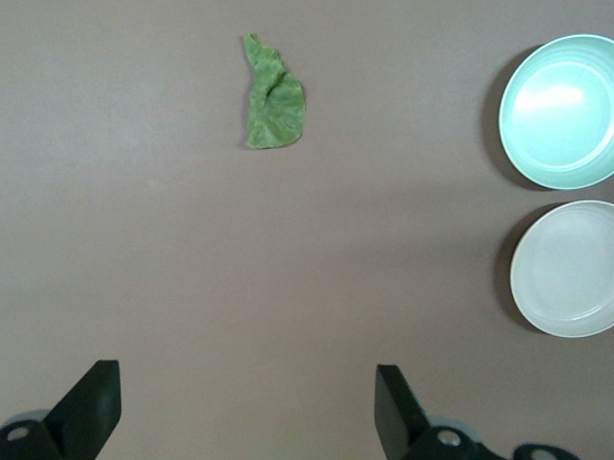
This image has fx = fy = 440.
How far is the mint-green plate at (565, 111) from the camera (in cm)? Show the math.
Physical size ≈ 19.5 cm
Opposite edges: (564, 37), (564, 188)
Size in pixels = 188 - 37 = 151 px
Depth = focal length × physical size / size in pixels = 440 × 19.5 / 151 = 56.8 cm
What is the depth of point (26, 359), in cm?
63.8
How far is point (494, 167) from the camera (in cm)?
59.9
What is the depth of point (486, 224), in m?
0.613
